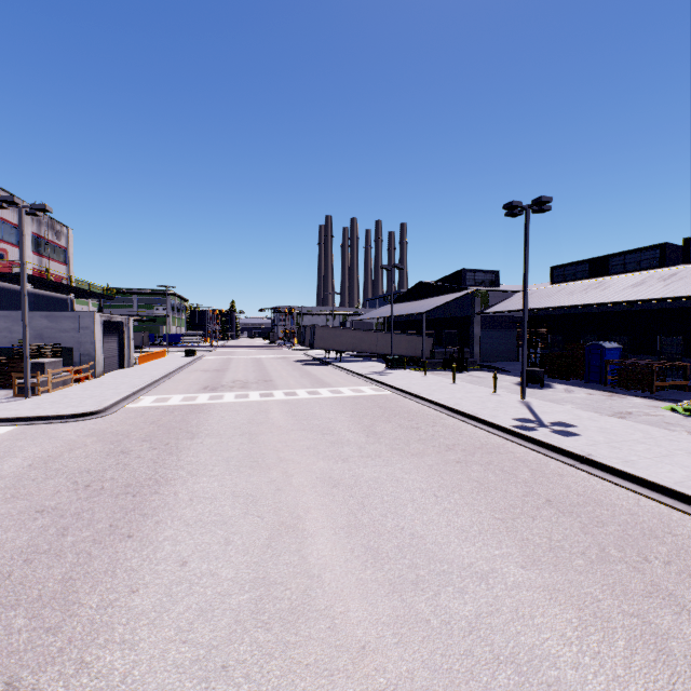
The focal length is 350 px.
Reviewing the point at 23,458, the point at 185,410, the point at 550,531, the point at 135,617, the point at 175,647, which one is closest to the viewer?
the point at 175,647

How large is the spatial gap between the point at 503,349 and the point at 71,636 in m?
39.1

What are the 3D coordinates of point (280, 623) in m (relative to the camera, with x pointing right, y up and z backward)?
(-0.84, -3.58, -4.45)

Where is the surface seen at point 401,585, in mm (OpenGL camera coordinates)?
(823, -3555, -5113)

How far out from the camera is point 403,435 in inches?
492

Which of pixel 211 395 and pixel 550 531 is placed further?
pixel 211 395

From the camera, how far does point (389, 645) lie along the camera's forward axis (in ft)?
13.6

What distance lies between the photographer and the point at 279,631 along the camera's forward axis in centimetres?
434

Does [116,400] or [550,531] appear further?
[116,400]

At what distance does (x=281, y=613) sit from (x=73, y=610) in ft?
9.18

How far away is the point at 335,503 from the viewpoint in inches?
297

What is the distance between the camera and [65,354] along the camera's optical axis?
82.6 feet

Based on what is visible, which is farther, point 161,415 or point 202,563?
point 161,415

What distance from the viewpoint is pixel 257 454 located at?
10.6 m

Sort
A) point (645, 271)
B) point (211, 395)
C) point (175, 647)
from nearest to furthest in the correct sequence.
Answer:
point (175, 647) < point (211, 395) < point (645, 271)

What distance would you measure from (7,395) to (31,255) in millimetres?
18866

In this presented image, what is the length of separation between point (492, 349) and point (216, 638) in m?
37.3

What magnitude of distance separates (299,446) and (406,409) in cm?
697

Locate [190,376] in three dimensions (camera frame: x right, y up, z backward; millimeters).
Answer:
(-12998, -2581, -28984)

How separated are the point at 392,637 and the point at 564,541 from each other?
12.7ft

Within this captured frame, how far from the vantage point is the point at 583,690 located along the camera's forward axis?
11.9 ft

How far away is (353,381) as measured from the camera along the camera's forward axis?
26016 millimetres

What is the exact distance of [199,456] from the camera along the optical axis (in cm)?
1041
